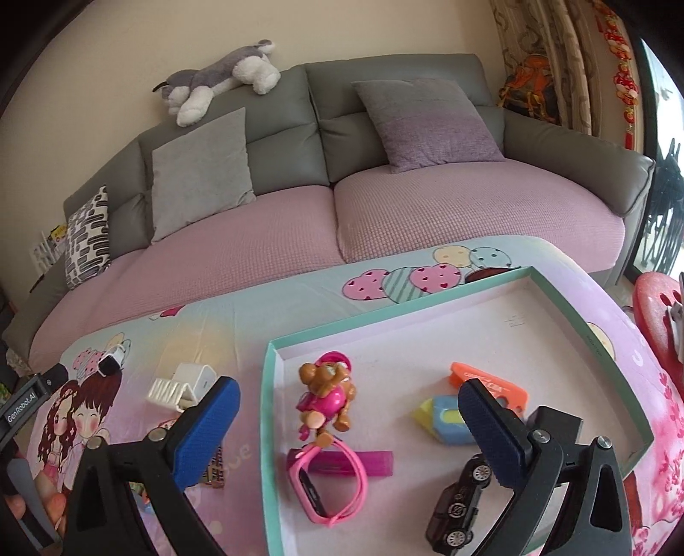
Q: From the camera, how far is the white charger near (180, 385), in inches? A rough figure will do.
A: roughly 8 inches
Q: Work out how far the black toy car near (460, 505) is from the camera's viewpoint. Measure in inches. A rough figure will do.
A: roughly 4 inches
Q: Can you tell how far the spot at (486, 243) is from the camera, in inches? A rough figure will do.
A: roughly 13 inches
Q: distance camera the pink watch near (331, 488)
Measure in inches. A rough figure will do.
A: roughly 6 inches
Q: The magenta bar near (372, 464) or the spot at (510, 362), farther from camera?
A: the spot at (510, 362)
